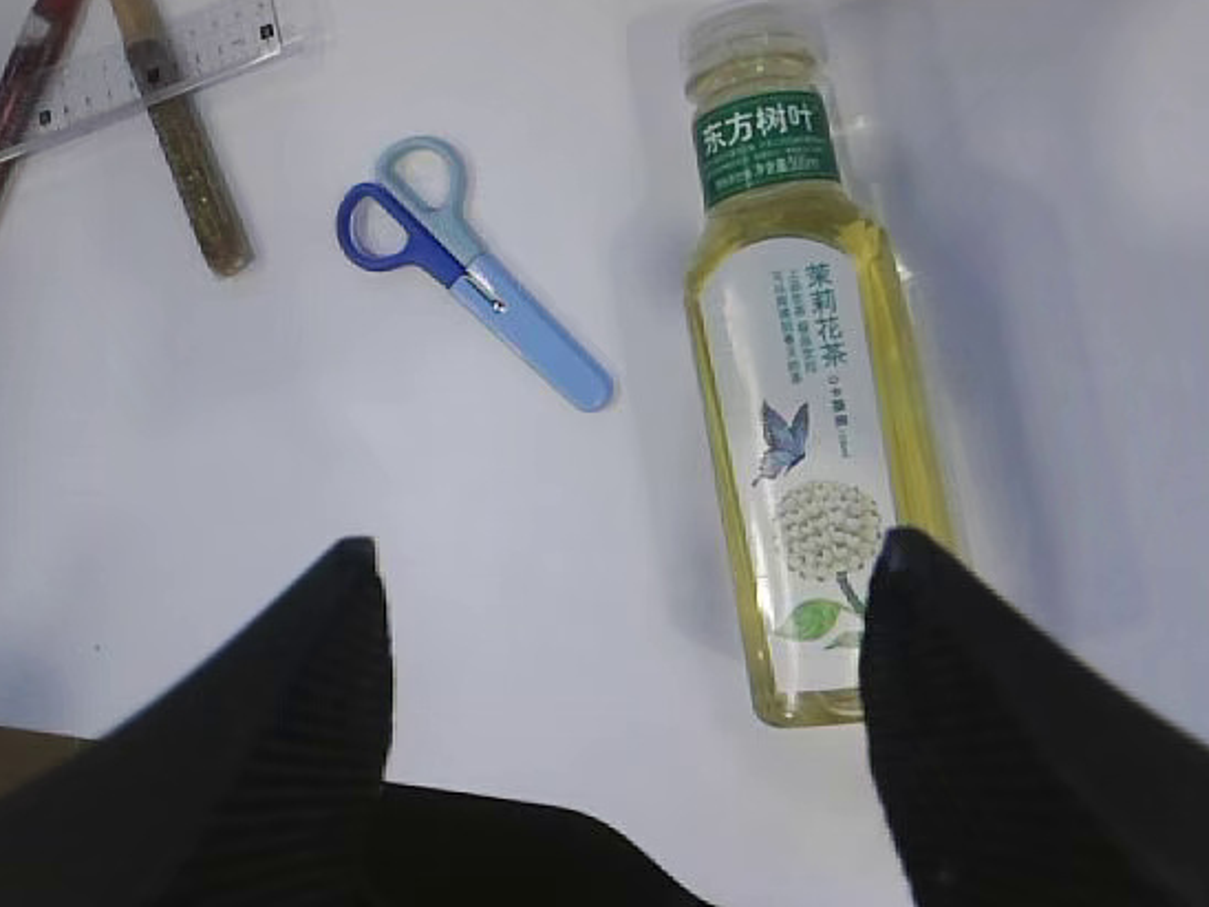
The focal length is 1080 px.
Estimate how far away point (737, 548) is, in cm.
29.3
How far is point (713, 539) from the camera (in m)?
0.350
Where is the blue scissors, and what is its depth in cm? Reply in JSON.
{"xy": [442, 246], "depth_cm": 38.1}
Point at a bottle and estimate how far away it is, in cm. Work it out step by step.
Pixel: (826, 455)
Edge pixels: (700, 377), (913, 341)
Span in pixels = √((913 - 700)² + (377 - 341)²) = 216 px
Actual span ≈ 5.9 cm
Distance = focal length × actual span / span in pixels = 1080 × 5.9 / 216 = 29.5 cm
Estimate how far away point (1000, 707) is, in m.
0.083
